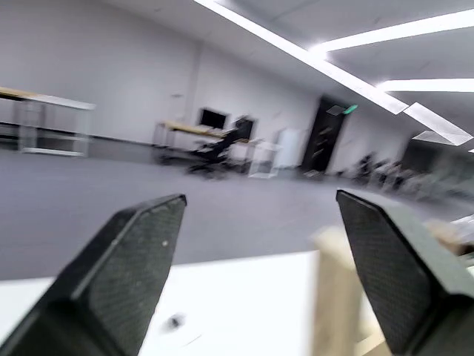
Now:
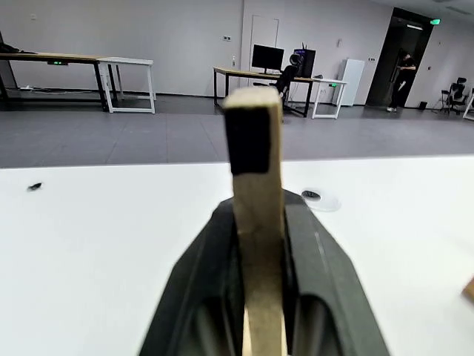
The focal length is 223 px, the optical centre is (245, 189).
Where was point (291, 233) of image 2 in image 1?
out of view
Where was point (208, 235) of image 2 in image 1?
on the gripper
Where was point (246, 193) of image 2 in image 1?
moved
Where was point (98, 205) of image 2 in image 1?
out of view
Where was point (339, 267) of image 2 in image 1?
out of view
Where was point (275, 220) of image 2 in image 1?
out of view
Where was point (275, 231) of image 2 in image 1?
out of view
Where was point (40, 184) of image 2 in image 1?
out of view
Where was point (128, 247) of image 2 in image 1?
out of view
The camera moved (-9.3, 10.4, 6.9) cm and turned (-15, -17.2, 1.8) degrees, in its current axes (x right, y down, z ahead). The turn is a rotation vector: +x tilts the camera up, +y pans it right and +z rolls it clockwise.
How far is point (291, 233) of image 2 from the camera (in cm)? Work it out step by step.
Match in image 1: out of view, so can't triangulate
Depth ≈ 6.3 cm
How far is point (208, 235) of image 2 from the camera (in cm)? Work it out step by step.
Match in image 1: it moves with the camera, so can't triangulate
Depth ≈ 6.6 cm
